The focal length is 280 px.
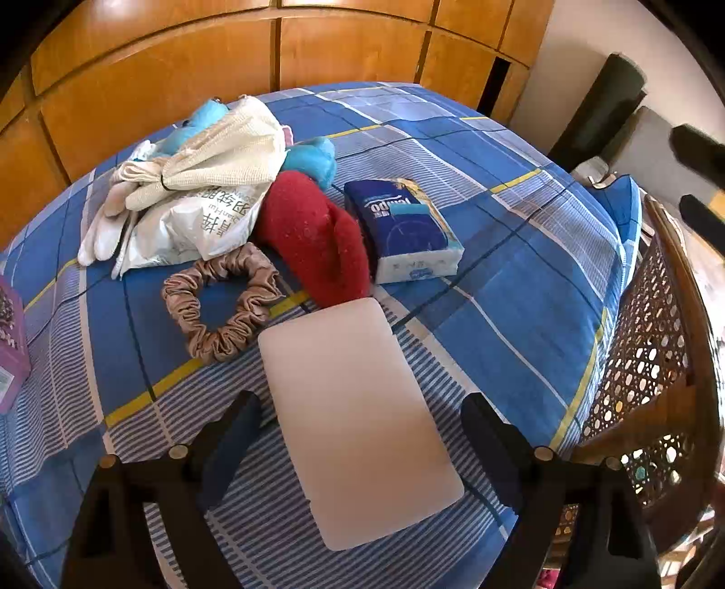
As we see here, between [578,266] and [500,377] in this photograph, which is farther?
[578,266]

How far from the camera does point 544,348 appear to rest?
0.14m

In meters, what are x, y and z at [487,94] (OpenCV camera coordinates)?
(0.453, -0.787, 0.673)

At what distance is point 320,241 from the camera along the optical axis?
0.14 metres

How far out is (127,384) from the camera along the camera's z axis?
0.353 ft

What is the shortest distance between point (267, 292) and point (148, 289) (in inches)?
3.42

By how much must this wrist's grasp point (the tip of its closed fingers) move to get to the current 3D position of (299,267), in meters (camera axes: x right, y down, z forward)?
(-0.031, -0.061, 0.012)

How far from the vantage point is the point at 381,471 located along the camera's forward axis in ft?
0.30

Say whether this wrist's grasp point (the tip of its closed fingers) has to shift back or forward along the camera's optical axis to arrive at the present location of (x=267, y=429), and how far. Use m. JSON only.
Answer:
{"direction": "back", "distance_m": 0.021}

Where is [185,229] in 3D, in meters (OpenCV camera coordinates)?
(-0.096, -0.048, 0.126)

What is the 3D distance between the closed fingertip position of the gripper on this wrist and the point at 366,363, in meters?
0.03

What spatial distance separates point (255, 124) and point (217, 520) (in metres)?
0.19

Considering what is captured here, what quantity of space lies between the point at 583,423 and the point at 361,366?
0.15 metres

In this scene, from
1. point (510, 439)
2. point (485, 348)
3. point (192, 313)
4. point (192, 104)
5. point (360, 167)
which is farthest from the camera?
point (192, 104)

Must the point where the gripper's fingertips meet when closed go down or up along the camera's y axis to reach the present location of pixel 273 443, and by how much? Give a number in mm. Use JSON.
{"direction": "down", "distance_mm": 20}

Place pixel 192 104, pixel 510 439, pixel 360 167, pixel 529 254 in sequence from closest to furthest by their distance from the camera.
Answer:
pixel 510 439 → pixel 529 254 → pixel 360 167 → pixel 192 104

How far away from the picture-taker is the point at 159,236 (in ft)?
0.42

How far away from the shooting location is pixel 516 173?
0.890 feet

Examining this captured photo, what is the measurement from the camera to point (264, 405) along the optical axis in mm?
115

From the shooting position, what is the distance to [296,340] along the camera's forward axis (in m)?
0.11

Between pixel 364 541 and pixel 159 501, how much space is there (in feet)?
0.24

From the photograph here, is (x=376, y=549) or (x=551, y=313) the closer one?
(x=376, y=549)

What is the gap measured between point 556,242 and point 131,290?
342mm

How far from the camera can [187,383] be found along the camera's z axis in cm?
11.5

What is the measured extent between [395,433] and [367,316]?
5.1 cm

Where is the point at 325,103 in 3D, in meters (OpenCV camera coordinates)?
(-0.048, -0.303, 0.307)
